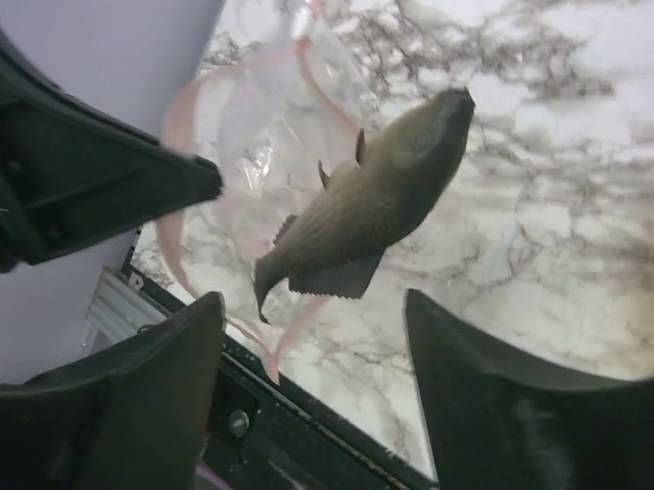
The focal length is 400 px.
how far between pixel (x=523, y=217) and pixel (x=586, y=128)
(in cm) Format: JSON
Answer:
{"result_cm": 9.1}
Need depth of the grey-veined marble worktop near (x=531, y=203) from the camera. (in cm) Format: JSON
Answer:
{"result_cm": 35.6}
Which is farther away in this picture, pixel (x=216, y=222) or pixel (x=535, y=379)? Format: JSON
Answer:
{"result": "pixel (x=216, y=222)"}
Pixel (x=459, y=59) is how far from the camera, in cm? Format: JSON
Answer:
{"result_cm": 40.9}
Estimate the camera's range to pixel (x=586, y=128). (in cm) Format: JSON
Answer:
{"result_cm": 34.2}
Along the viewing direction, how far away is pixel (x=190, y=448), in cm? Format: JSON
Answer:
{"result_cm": 11.3}
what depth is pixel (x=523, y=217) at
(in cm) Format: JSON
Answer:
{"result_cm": 35.8}
